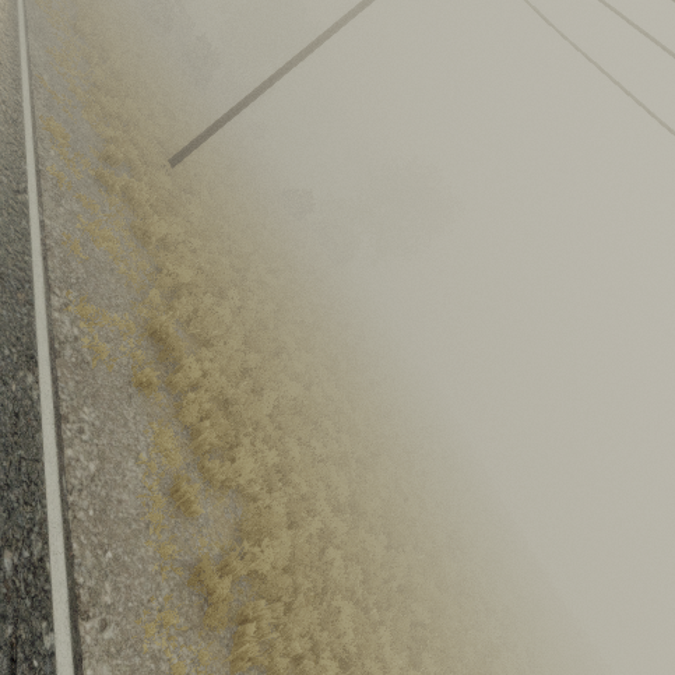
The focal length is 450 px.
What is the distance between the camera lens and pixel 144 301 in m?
8.67

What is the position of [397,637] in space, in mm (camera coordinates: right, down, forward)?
(1212, 6203, 9587)

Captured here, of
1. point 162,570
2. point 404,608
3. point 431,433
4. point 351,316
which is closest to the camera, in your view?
point 162,570

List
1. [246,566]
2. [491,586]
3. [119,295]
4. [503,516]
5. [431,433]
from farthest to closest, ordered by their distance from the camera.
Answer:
[503,516], [431,433], [491,586], [119,295], [246,566]

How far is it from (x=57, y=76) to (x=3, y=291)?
9.71m

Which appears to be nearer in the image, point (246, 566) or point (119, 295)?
point (246, 566)

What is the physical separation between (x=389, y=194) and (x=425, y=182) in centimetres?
513

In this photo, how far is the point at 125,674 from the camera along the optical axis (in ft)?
14.4

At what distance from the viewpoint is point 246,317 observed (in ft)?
42.8

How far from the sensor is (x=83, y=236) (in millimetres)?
8193

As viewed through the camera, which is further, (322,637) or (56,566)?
(322,637)

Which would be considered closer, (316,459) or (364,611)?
(364,611)

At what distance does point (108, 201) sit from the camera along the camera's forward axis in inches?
390

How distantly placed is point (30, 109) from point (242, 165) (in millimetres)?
23222

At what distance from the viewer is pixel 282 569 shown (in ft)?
26.4

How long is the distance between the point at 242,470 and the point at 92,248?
199 inches

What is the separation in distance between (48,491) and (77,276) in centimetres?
410

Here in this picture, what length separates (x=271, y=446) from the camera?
32.1 feet

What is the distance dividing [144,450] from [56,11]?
16.8m

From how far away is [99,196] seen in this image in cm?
975
